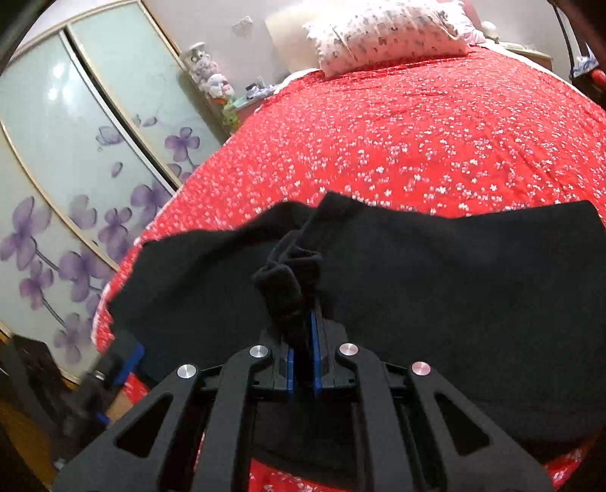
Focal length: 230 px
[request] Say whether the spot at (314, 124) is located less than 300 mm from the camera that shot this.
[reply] No
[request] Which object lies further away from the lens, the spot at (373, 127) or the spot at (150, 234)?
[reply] That would be the spot at (150, 234).
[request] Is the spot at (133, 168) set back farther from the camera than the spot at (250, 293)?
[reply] Yes
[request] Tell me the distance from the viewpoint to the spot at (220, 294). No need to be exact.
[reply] About 215 mm.
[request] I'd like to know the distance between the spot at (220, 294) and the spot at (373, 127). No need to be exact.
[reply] Looks like 385 mm.
